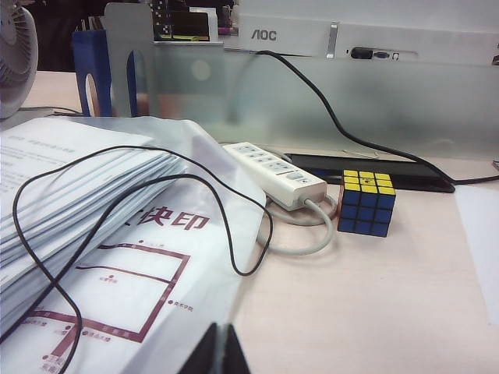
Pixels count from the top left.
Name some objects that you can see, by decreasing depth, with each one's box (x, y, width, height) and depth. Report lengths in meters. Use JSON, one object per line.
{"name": "white fan", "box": [0, 0, 38, 118], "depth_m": 0.627}
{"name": "black flat bar", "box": [287, 153, 168, 40], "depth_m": 0.556}
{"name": "white paper sheet", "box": [455, 186, 44, 138], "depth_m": 0.500}
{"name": "white power strip", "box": [224, 142, 103, 69], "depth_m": 0.443}
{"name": "rubik's cube", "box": [338, 170, 57, 67], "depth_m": 0.406}
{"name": "stack of paper", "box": [0, 118, 184, 215], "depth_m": 0.302}
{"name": "white plastic bag", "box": [1, 117, 263, 257], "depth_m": 0.289}

